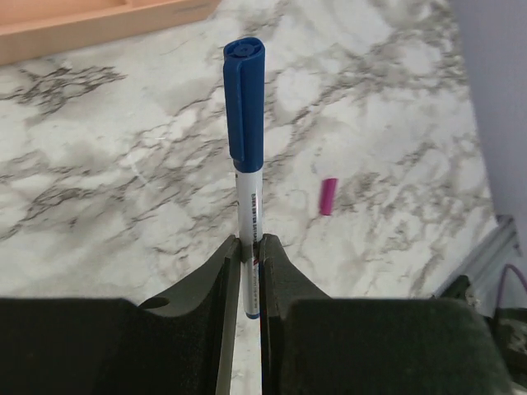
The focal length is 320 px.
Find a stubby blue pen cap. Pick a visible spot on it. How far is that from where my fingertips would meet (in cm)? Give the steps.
Where the fingertips would meet: at (250, 242), depth: about 14.9 cm
Stubby blue pen cap: at (244, 55), depth: about 9.1 cm
Ahead = object depth - fingertip depth = 9.1 - 14.9 = -5.8 cm
Right of the fingertips: about 0.1 cm
Down from the fingertips: about -6.0 cm
Straight-line distance = sqrt(ahead^2 + right^2 + down^2) = sqrt((-5.8)^2 + 0.1^2 + (-6.0)^2) = 8.3 cm
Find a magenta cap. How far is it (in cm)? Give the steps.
Position in the image: (330, 183)
Opposite edges: (323, 215), (330, 178)
Span in the image = sqrt((330 - 323)^2 + (215 - 178)^2) = 38 px
Actual span: about 4.0 cm
Distance from the camera = focal length * actual span / span in the image = 320 * 4.0 / 38 = 33.7 cm
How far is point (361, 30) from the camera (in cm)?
39.7
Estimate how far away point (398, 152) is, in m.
0.434
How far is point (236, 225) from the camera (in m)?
0.294
